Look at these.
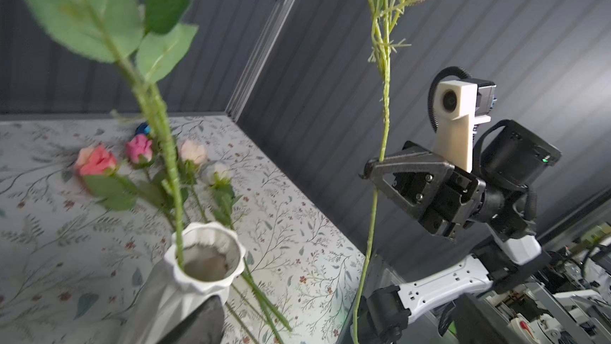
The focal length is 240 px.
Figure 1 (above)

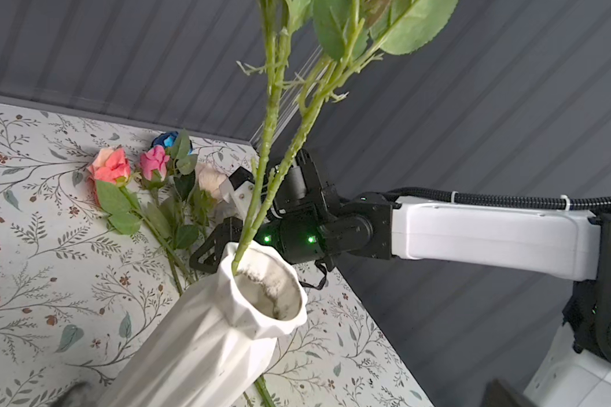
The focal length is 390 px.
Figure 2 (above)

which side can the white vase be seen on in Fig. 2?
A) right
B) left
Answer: B
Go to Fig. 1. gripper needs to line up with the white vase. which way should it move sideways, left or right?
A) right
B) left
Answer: B
